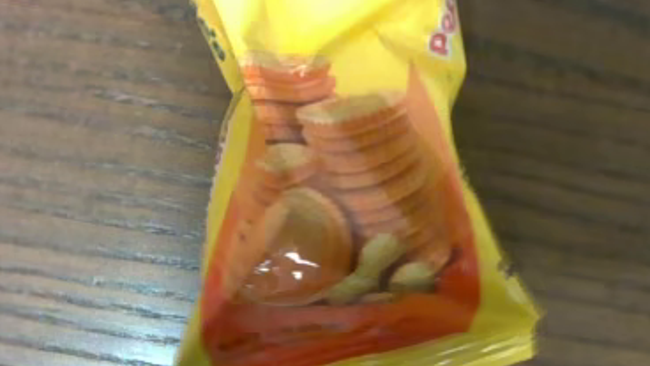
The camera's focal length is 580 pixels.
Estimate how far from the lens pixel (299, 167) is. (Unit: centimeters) roughly 8.4 cm
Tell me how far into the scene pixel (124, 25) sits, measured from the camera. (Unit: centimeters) roughly 12.1 cm
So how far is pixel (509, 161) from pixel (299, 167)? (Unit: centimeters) roughly 5.4 cm
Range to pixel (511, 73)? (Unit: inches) roughly 4.6 in
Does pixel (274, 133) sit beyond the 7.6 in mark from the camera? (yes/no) no
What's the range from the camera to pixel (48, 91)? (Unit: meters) roughly 0.123 m
